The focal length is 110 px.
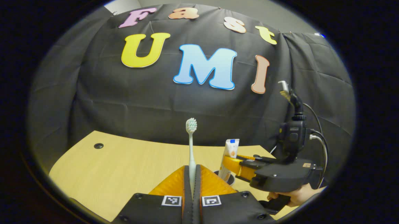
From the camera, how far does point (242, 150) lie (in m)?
0.694

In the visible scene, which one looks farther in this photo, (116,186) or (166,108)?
(166,108)

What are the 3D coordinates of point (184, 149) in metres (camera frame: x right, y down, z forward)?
(-0.086, 0.246, 0.598)

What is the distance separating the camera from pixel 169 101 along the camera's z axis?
2.203 feet

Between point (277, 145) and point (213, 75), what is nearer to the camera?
point (213, 75)

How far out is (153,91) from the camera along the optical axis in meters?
0.643

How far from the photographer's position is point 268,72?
0.736 meters

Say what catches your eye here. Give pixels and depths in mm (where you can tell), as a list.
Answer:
- white toothbrush (191,144)
- light wooden desk (119,168): 298 mm
- white toothpaste tube (230,148)
- white cup (232,179)

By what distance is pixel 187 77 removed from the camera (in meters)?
0.660

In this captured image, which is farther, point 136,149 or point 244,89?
point 244,89

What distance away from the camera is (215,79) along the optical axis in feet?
2.246

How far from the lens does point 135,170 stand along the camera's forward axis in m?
0.325

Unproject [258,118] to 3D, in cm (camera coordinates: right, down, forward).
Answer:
(47.7, 5.2, 80.0)

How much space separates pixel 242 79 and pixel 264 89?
224 mm

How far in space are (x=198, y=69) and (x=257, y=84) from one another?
1.514 feet

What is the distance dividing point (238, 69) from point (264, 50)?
1.348 ft

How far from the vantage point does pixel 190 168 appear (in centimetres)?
12.7

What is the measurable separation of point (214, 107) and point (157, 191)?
0.682 metres
